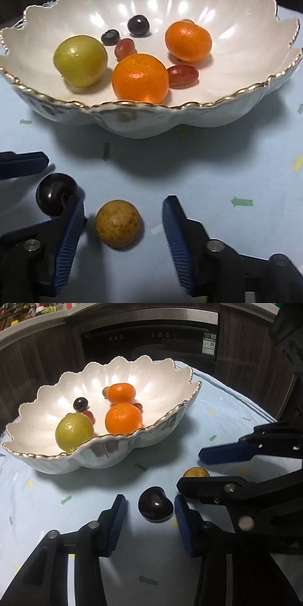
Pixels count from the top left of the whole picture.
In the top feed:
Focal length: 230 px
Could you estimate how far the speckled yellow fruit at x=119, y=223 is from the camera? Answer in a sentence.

The speckled yellow fruit at x=119, y=223 is at a depth of 0.11 metres.

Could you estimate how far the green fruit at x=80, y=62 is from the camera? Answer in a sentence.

The green fruit at x=80, y=62 is at a depth of 0.18 metres.

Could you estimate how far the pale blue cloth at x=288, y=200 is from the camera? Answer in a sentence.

The pale blue cloth at x=288, y=200 is at a depth of 0.12 metres.

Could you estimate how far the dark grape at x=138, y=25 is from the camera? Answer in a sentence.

The dark grape at x=138, y=25 is at a depth of 0.24 metres.

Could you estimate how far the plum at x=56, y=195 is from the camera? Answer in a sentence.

The plum at x=56, y=195 is at a depth of 0.13 metres.

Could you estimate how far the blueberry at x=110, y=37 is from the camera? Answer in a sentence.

The blueberry at x=110, y=37 is at a depth of 0.24 metres.

